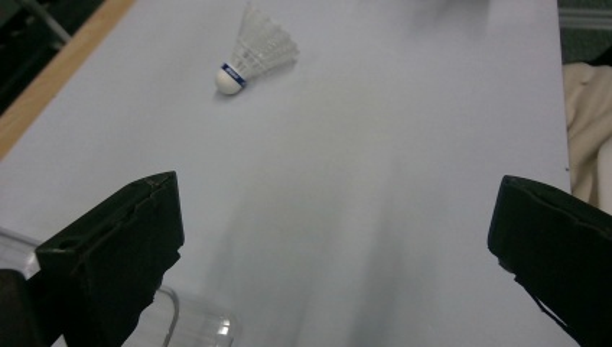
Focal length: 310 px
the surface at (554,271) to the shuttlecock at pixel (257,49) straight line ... 27cm
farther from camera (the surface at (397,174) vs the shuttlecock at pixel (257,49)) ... the shuttlecock at pixel (257,49)
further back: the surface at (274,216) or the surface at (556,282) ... the surface at (274,216)
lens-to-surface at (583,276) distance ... 6cm
